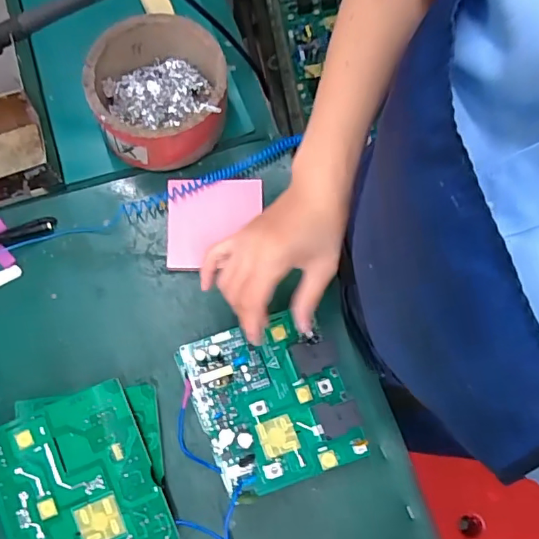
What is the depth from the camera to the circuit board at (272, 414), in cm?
38.0
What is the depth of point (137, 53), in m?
0.414
